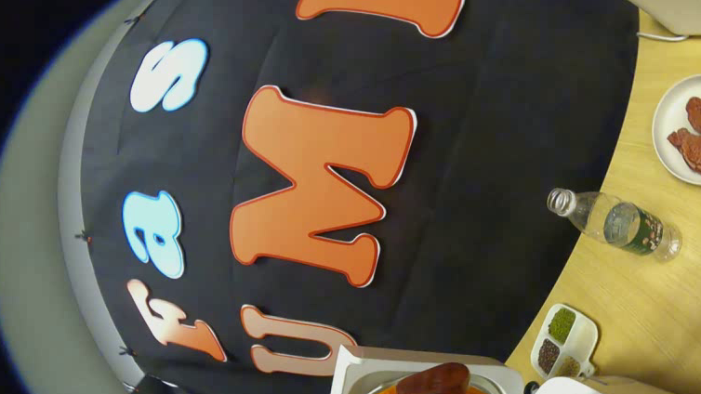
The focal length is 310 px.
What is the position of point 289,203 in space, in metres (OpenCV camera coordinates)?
(-0.114, 0.011, 0.550)

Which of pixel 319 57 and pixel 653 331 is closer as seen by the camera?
pixel 653 331

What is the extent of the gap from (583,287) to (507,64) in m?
0.497

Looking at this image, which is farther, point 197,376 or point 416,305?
point 197,376

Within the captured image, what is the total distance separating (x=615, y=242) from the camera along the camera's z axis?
0.801ft

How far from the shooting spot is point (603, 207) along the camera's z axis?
0.243 m

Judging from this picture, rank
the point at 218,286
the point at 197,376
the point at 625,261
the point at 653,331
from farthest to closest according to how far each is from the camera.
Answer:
1. the point at 197,376
2. the point at 218,286
3. the point at 625,261
4. the point at 653,331

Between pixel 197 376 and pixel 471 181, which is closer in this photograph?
pixel 471 181

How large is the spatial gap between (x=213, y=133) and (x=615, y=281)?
79.6 centimetres

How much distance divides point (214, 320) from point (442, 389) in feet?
2.524

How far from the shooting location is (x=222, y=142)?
538 millimetres

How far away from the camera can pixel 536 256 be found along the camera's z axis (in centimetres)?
51.0

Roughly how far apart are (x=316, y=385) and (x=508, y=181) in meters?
0.814

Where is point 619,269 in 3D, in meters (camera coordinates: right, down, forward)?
(0.439, 0.116, 0.328)

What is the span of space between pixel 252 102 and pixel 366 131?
0.735 ft

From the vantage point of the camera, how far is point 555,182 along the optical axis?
18.22 inches

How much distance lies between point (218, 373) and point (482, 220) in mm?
957

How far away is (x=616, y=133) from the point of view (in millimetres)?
401

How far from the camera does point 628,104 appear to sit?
363 mm

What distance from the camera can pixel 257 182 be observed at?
1.798ft

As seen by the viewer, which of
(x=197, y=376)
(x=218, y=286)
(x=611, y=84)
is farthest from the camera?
(x=197, y=376)

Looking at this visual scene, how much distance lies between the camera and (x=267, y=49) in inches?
18.76

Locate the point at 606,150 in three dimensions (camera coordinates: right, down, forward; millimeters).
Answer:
(479, -137, 418)
